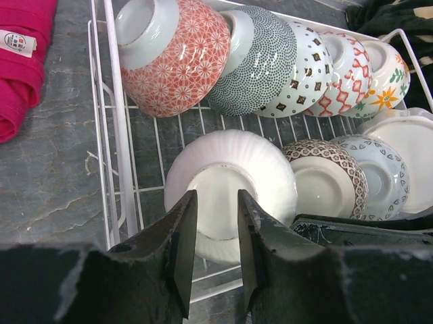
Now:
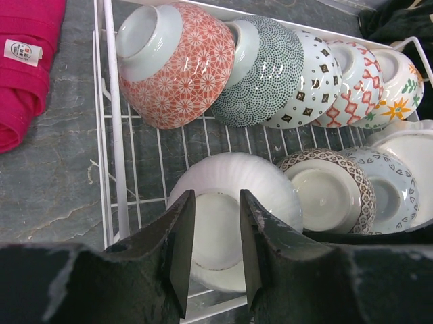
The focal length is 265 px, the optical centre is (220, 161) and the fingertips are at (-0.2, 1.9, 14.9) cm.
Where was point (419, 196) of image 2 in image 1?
[409, 179]
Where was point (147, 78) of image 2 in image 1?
[145, 65]
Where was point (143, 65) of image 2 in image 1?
[141, 52]
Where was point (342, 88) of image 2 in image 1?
[333, 77]
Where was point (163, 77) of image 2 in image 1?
[161, 64]
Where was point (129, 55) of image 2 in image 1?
[127, 42]
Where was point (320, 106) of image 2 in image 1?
[313, 94]
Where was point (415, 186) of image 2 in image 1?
[405, 170]
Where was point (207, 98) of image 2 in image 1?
[204, 85]
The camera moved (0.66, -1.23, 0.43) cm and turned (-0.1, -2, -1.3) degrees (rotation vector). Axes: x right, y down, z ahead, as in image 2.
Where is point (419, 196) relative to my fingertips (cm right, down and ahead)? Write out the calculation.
In image 1: (409, 179)
Lens distortion: small, but there's too little parallax to triangulate reliably
Depth by eye ≈ 27.7 cm
Right of the camera ≈ 21.2 cm
Down from the camera ≈ 3.7 cm
From the fingertips = (right, down, depth) - fingertips = (21.2, 3.7, 27.7) - (-0.2, 1.9, 14.9) = (21.4, 1.8, 12.8) cm
Would the fingertips close on that exact spot? no
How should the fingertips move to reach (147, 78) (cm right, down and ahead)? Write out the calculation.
In image 1: (145, 65)
Lens distortion: small
Corrected for the turn = (145, 65) rotated by (0.1, 2, 1.3) degrees = (157, 64)
Parallax in y = 64 - 78 = -14 px
Pixels from centre = 64 - 161 = -97 px
Depth = (focal length × move down - pixels from centre × move ahead) / parallax = (265 × (-1.23) - (-97) × 0.43) / (-14) = (-325.95 - (-41.71)) / (-14) = -284.24 / (-14) = 20.3 cm
Right of the camera = (x - centre x) × depth / focal length = (147 - 220) × 20.3 / 265 = -5.6 cm
Down from the camera = (y - centre y) × depth / focal length = (78 - 161) × 20.3 / 265 = -6.4 cm
From the fingertips = (right, down, depth) - fingertips = (-5.6, -6.4, 20.3) - (-0.2, 1.9, 14.9) = (-5.4, -8.3, 5.4) cm
Would the fingertips close on that exact spot? no
